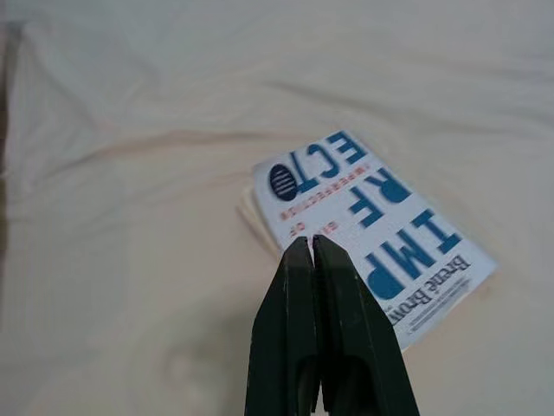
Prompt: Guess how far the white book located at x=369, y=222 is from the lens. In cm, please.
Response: about 31.4 centimeters

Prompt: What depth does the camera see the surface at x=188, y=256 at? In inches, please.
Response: about 13.6 inches

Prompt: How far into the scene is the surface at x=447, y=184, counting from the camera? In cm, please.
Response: about 34.1 centimeters

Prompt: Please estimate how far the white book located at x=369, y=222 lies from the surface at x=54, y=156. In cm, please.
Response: about 38.8 centimeters

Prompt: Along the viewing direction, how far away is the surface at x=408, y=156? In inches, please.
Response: about 14.3 inches

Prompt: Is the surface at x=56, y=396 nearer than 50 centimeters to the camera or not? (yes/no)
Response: yes

